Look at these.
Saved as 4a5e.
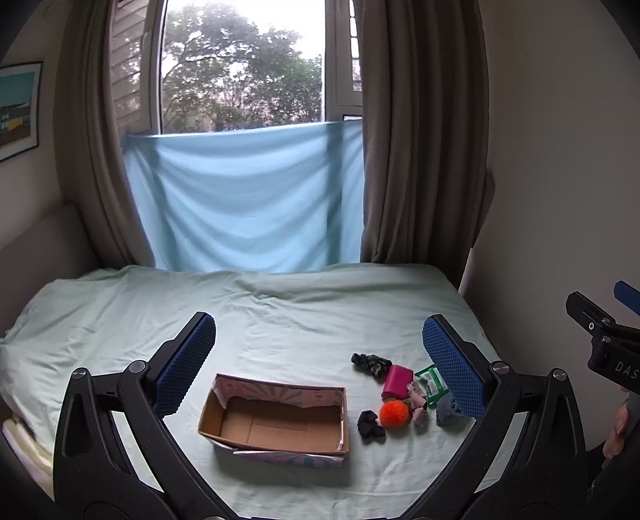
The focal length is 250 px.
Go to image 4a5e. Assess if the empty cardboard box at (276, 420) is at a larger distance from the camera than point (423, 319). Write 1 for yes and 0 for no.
0
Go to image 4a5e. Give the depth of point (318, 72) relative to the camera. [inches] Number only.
32.7
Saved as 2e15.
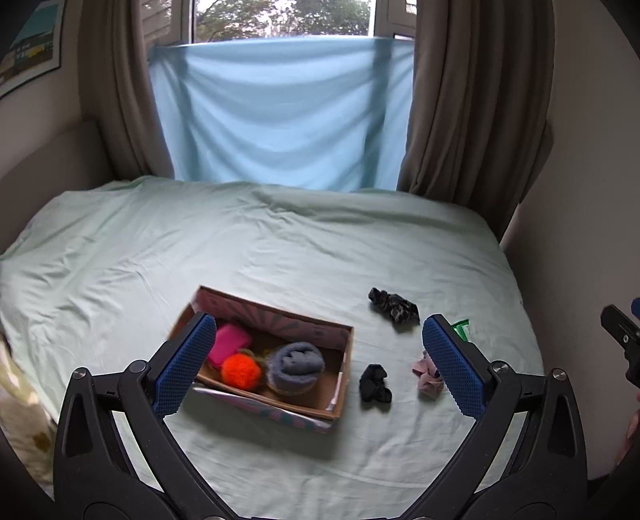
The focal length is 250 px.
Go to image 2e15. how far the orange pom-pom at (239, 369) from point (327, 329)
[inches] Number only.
7.0
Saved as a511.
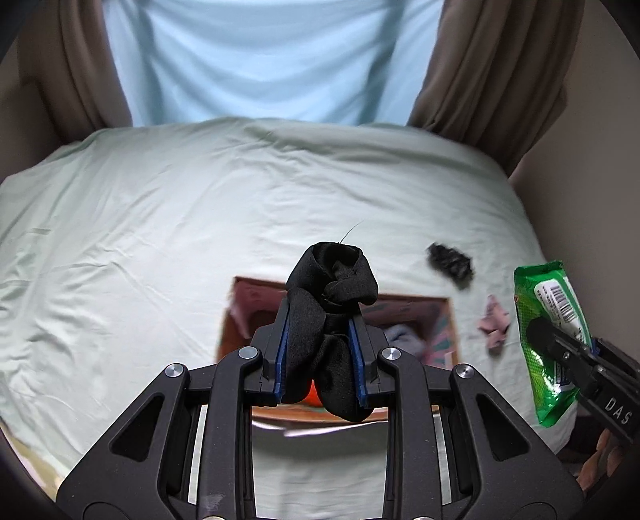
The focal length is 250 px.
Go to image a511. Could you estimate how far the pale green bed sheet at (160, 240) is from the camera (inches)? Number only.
18.4
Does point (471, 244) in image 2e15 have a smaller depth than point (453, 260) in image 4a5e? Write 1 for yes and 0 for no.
1
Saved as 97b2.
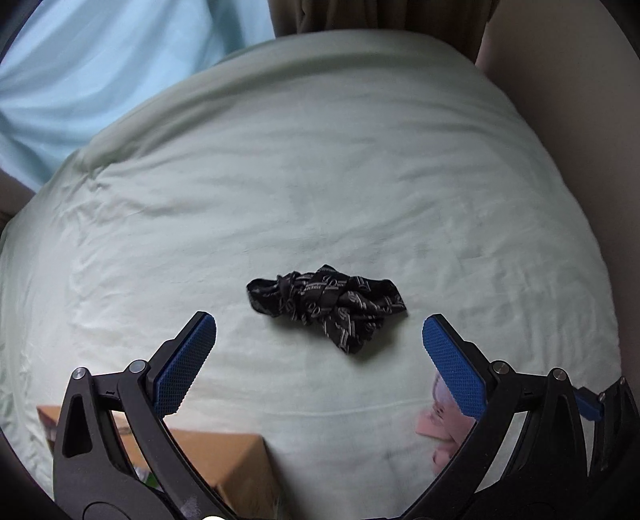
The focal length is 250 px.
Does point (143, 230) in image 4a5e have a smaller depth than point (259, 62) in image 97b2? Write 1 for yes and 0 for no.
0
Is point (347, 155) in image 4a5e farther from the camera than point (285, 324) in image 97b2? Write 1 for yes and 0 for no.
1
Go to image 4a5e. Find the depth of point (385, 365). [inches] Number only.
23.8
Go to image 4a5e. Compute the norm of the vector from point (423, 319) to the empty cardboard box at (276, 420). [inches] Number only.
22.6
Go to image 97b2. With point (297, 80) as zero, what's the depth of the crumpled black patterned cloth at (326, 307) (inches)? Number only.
-4.2
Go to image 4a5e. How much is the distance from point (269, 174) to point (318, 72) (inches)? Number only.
19.5
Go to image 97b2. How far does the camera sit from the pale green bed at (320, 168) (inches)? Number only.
10.4
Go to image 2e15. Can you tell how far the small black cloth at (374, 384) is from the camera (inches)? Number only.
16.3
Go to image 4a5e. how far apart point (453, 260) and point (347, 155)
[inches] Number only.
27.0
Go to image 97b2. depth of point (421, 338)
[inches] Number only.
7.6
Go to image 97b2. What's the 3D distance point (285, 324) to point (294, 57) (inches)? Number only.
15.6
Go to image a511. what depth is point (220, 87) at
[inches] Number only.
26.4
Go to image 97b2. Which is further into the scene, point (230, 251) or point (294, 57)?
point (294, 57)
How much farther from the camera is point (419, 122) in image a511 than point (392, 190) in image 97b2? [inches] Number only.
18.9
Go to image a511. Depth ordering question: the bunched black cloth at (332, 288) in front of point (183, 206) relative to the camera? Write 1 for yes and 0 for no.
1
